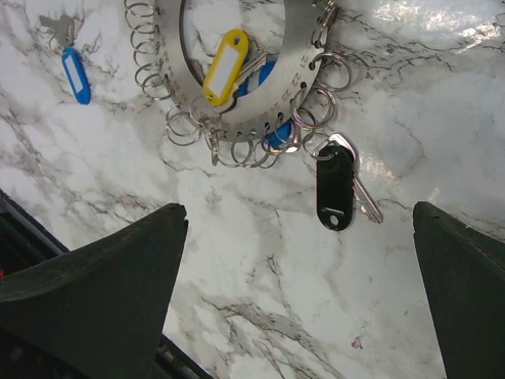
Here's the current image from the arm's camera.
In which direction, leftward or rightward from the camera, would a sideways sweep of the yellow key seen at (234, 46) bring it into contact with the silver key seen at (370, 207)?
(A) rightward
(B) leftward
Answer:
(A)
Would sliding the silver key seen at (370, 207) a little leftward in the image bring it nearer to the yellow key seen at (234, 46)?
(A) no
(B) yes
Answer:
(B)
